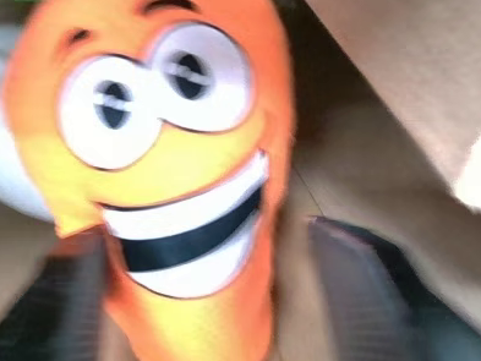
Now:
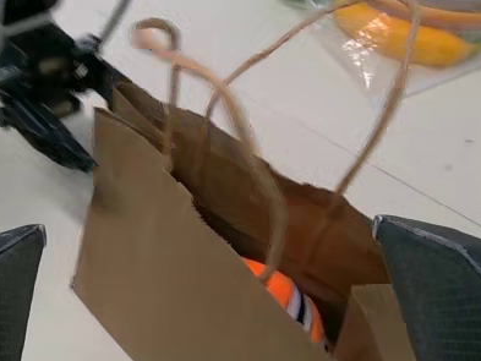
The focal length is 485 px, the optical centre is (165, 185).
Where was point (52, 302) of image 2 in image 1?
out of view
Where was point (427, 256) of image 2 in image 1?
on the gripper
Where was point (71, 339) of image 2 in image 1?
out of view
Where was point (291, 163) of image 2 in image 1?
out of view
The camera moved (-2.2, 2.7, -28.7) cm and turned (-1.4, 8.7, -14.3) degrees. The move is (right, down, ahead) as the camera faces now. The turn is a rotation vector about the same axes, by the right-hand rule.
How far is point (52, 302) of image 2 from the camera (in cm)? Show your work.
Same point in image 1: out of view, so can't triangulate
Depth: about 33.7 cm
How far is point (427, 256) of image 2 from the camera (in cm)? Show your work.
Same point in image 1: it moves with the camera, so can't triangulate
Depth: about 8.3 cm
